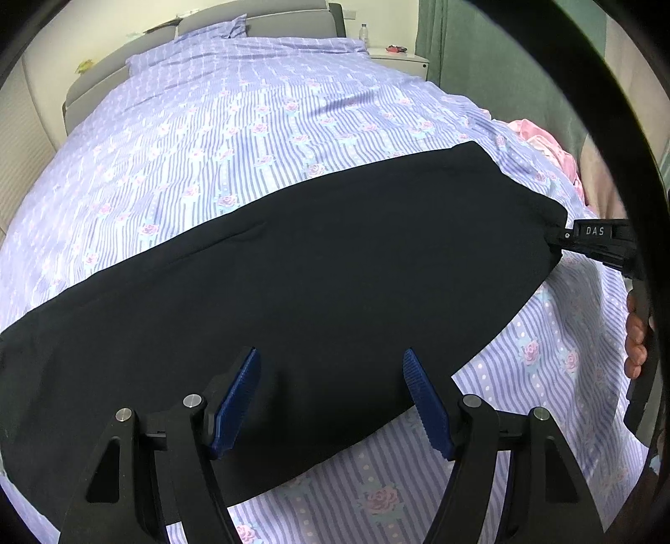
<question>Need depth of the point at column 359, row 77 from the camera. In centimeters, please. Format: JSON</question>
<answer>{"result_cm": 43.2}</answer>
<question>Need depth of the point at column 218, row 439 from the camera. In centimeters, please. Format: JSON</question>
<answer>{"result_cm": 6.1}</answer>
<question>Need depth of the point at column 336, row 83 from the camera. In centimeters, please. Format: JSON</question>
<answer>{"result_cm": 40.0}</answer>
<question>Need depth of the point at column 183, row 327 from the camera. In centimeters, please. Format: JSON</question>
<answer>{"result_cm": 15.3}</answer>
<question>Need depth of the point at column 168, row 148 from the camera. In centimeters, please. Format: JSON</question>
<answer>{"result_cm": 30.2}</answer>
